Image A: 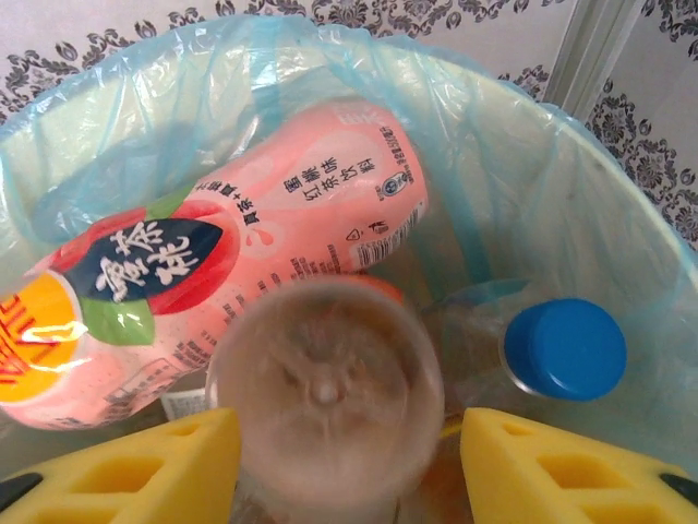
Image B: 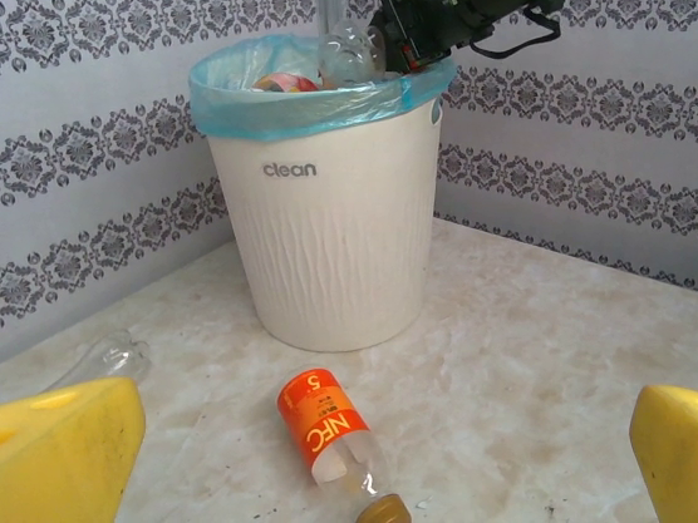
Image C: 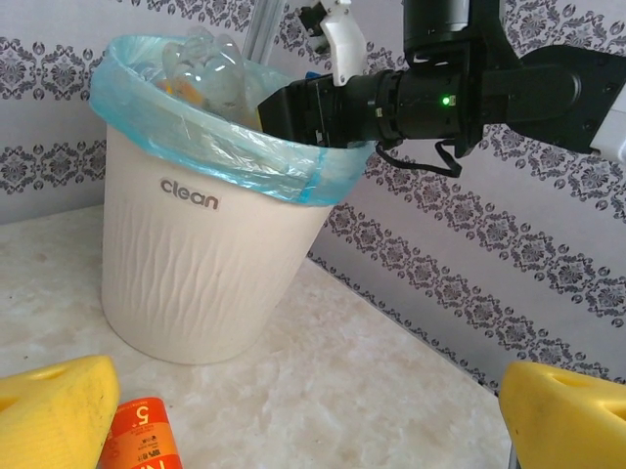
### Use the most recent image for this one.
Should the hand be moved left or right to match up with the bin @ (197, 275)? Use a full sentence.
To reach the bin @ (197, 275), the hand has to go left.

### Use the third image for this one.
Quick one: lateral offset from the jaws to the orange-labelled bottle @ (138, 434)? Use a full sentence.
Taken left-right from the claw, the orange-labelled bottle @ (138, 434) is located 13.8 cm to the left.

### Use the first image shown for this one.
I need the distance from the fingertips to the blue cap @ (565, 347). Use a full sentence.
Measured at the fingertips, my distance to the blue cap @ (565, 347) is 6.5 cm.

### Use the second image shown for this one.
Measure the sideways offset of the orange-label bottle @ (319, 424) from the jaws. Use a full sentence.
The horizontal offset in the image from the tool tip to the orange-label bottle @ (319, 424) is 5.5 cm to the left.

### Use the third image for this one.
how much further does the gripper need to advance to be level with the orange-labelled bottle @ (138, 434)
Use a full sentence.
Ignoring sideways offset, the orange-labelled bottle @ (138, 434) is ahead of the fingertips along the approach axis by 13.7 cm.

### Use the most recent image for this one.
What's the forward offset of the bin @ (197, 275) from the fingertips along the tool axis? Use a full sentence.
In the gripper's forward direction, the gap from the tips to the bin @ (197, 275) measures 23.9 cm.

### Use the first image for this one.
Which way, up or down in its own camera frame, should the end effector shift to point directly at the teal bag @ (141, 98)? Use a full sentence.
In the camera picture, the jaws need to travel toward the teal bag @ (141, 98) by going up.

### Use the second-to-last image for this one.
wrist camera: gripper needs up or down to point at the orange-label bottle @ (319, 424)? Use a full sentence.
Judging by the wrist camera, the tool tip reaches alignment with the orange-label bottle @ (319, 424) by moving down.

